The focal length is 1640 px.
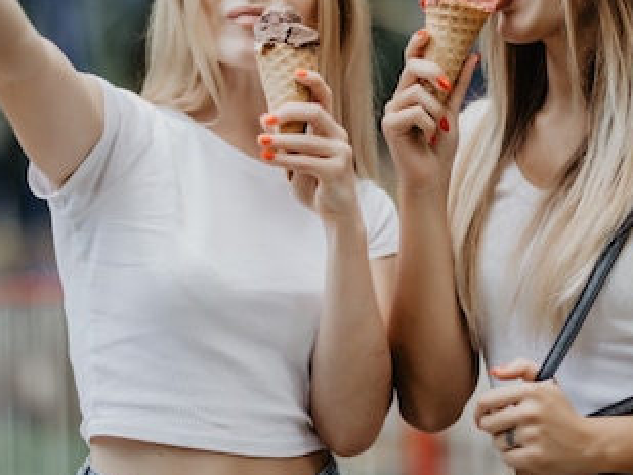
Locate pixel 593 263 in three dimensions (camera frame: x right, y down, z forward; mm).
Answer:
(436, 41, 2572)

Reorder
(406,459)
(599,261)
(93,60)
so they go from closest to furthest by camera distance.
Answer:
(599,261), (406,459), (93,60)

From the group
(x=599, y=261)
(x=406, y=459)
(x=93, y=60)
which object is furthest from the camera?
(x=93, y=60)

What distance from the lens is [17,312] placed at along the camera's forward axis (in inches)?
289

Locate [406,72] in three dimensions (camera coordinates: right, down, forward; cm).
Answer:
(15, -27, 271)

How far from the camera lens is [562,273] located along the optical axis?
8.51 ft

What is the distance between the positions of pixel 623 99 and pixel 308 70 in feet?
1.70

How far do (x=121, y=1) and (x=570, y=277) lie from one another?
10.1m

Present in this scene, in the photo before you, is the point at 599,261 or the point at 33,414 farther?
the point at 33,414

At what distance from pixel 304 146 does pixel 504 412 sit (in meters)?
0.53

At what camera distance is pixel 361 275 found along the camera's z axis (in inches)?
107

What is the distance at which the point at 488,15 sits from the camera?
8.93 feet

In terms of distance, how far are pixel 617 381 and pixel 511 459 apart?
0.84ft

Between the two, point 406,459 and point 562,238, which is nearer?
point 562,238

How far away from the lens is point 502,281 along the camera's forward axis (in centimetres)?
273

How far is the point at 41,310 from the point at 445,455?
6.25ft

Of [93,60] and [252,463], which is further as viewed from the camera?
[93,60]

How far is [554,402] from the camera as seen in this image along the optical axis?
2.47 meters

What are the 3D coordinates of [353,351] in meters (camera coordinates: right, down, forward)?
(0.06, 0.19, 2.73)

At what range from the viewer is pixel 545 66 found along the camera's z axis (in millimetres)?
2916

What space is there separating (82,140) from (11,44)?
29 cm

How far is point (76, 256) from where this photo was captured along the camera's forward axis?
2.79 meters

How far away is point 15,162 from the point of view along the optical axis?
13.7 meters
